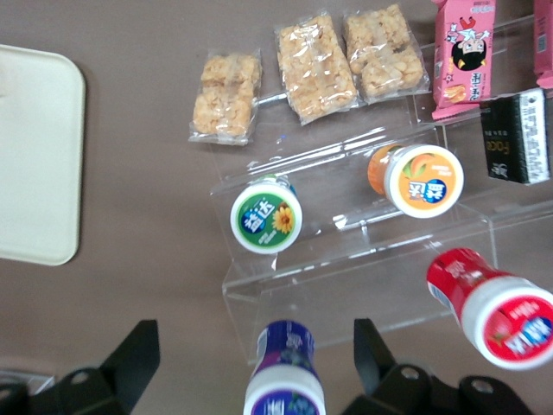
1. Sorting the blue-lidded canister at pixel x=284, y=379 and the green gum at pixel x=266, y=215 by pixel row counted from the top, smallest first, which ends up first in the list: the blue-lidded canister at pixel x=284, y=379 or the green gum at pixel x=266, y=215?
The green gum.
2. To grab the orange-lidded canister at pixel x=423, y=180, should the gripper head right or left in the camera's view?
Right.
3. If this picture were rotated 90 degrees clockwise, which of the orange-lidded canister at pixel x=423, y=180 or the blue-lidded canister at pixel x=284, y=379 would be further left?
The blue-lidded canister.
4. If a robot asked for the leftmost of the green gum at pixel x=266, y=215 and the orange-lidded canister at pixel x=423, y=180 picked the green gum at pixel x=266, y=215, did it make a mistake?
No.
